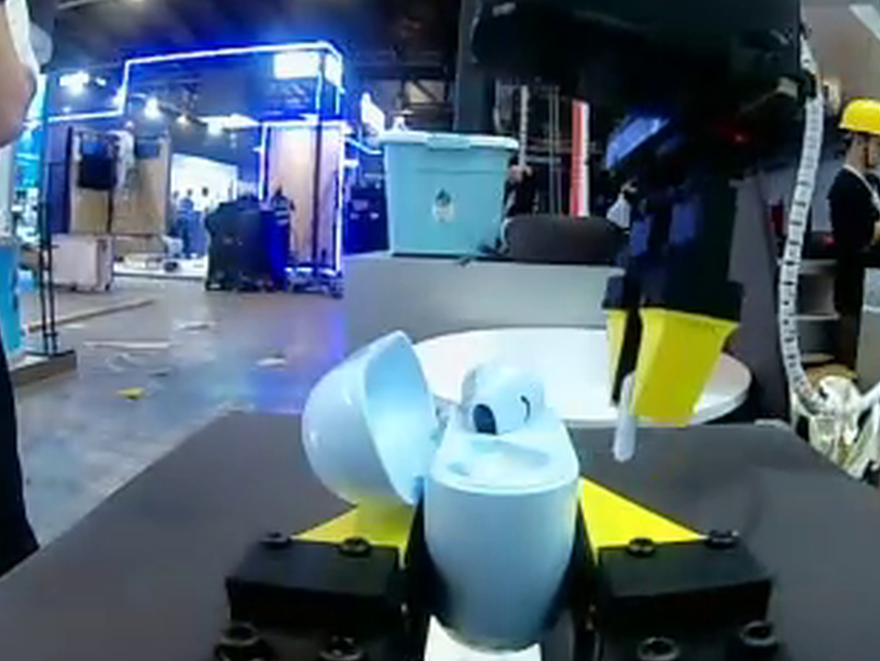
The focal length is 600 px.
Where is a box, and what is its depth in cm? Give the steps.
Location: (448, 180)
Opposite edges: (443, 256), (450, 136)
Size in pixels = sqrt((450 - 443)^2 + (256 - 136)^2) = 120 px
True size ≈ 29.9 cm
Depth = focal length * true size / size in pixels = 600 * 29.9 / 120 = 149.5 cm
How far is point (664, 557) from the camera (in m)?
0.081
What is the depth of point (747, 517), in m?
0.434
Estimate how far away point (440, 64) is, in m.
6.445
